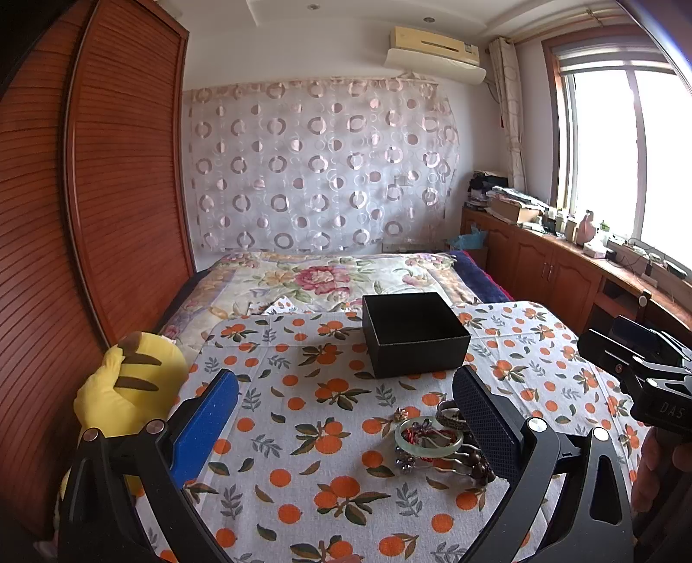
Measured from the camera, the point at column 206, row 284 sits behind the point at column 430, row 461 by 0.888 metres.
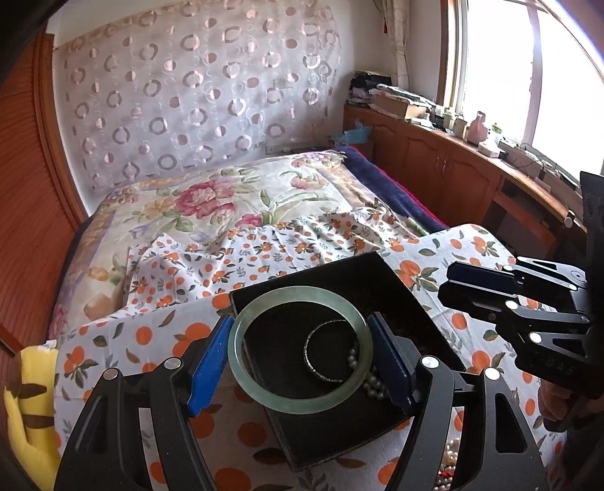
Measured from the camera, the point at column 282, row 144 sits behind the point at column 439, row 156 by 0.696 metres.
